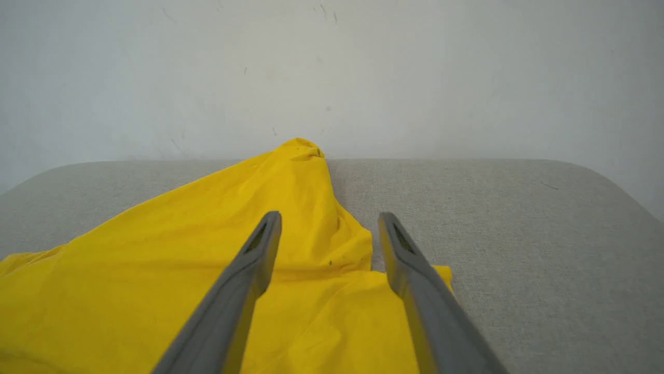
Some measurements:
<question>Give me the direct distance from the garment @ (155, 270) to the point at (469, 303). Give it in centimetres. Tell me briefly.</question>
<answer>Close to 28.6 cm.</answer>
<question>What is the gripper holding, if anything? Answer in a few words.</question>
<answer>Nothing that can be seen</answer>
<question>What distance is there between the point at (240, 156) and the point at (357, 170), in centimetres? Tell me briefly.</question>
<answer>approx 34.6 cm</answer>
<question>does the garment @ (155, 270) exceed 20 cm in distance from the camera</question>
<answer>yes</answer>
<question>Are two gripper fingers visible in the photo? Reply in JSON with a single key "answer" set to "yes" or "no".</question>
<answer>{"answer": "yes"}</answer>
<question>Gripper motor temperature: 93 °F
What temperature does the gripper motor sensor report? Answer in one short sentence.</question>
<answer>The gripper motor temperature is 93 °F.</answer>
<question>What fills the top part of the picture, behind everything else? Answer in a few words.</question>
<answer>A pale, marked wall</answer>
